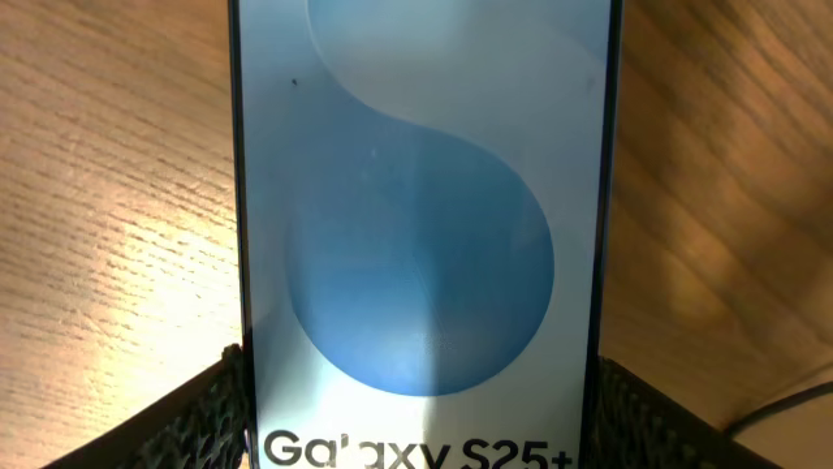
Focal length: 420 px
Query: I need the offset from my fingertips to the phone seen at x=426, y=106 along my own left/right, up/down and forward/back axes. Use centimetres. No need to be exact. Answer in a sentence.
Result: The end effector reaches the phone seen at x=426, y=106 with its fingertips after moving 0 centimeters to the right, 6 centimeters up and 1 centimeter forward.
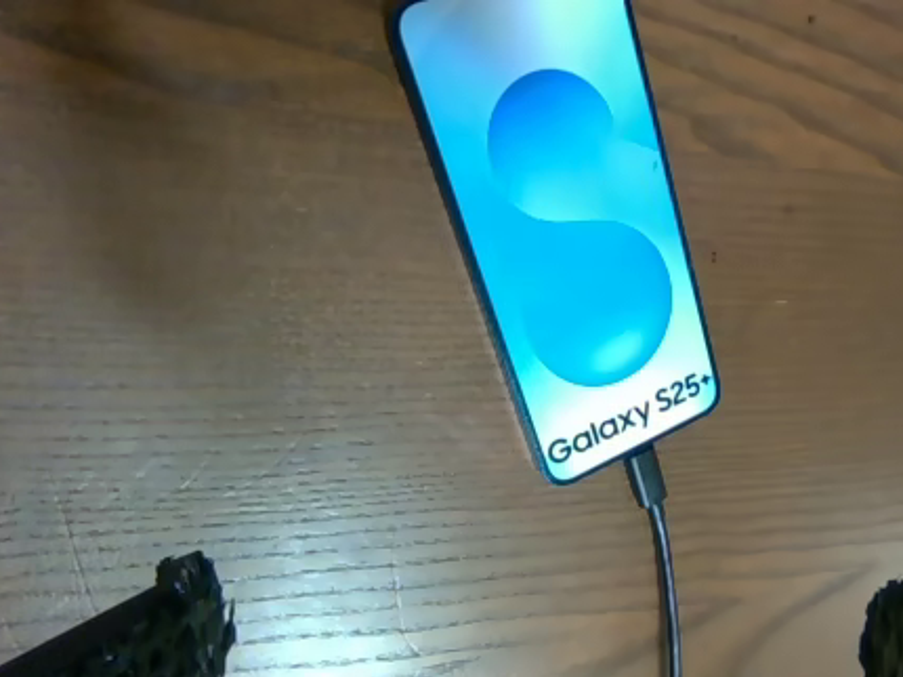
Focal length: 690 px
Query: I need the offset from my fingertips to the phone seen at x=523, y=72 along my own left/right, up/down and forward/back axes. Use centimetres. No need to be exact. Answer in a sentence.
Result: The end effector reaches the phone seen at x=523, y=72 with its fingertips after moving 1 centimeter to the left, 7 centimeters up and 15 centimeters forward.
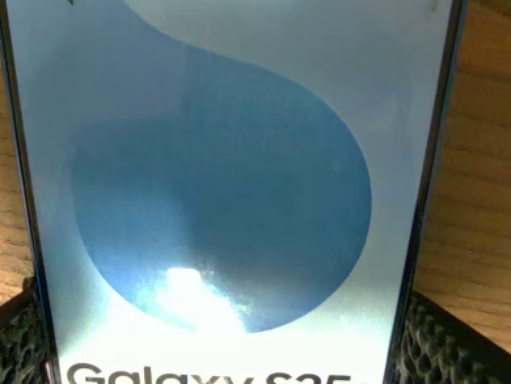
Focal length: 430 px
Query: I need the offset from my fingertips to the phone seen at x=229, y=57 along my own left/right, up/down and forward/back axes. Use centimetres. No need to be exact. Answer in a sentence.
Result: The end effector reaches the phone seen at x=229, y=57 with its fingertips after moving 0 centimeters to the right, 6 centimeters up and 0 centimeters back.
